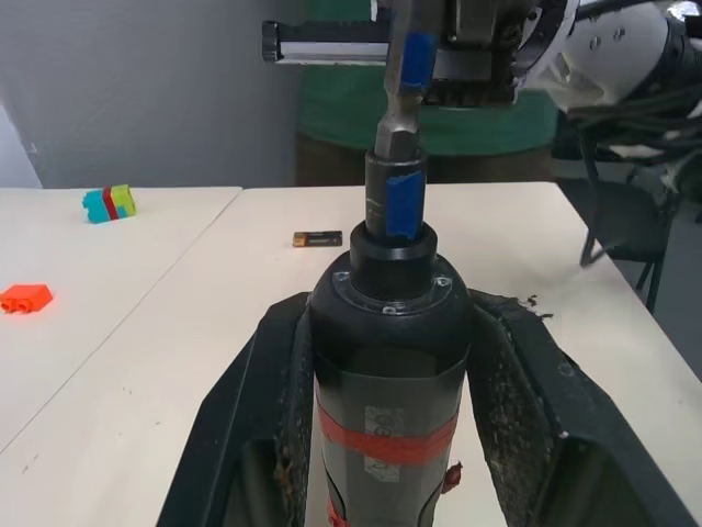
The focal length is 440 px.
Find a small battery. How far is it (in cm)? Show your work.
Position in the image: (316, 237)
Edge pixels: (293, 240), (342, 238)
Span in pixels = √((342 − 293)² + (240 − 238)²) = 49 px
Actual span ≈ 5.0 cm
Distance from the camera = focal length × actual span ÷ span in pixels = 440 × 5.0 ÷ 49 = 44.9 cm
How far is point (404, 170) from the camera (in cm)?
7.1
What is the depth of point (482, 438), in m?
0.08
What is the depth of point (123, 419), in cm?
25.2
